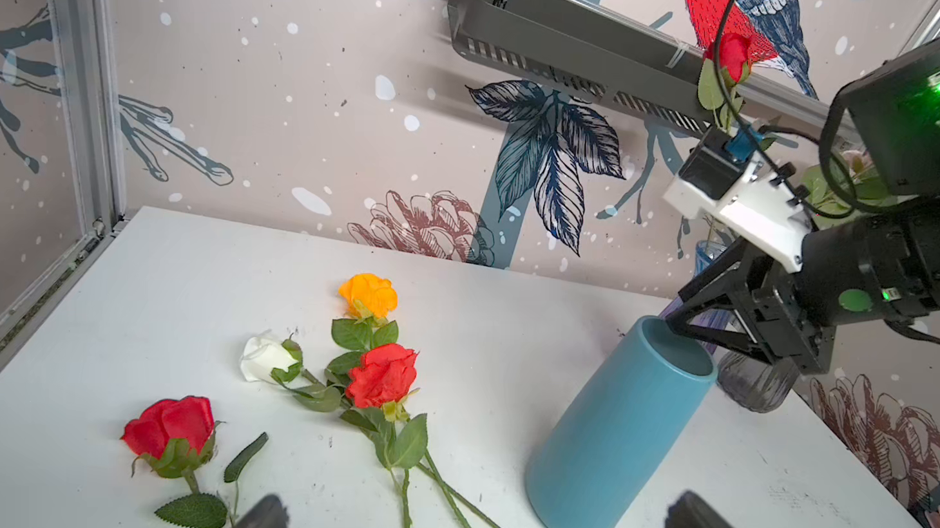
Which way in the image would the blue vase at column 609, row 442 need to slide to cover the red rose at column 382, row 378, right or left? left
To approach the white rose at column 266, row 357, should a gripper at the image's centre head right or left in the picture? left
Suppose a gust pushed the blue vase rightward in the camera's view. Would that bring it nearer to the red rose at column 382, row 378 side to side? no
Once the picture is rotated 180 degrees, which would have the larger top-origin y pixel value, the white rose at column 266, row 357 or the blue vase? the white rose
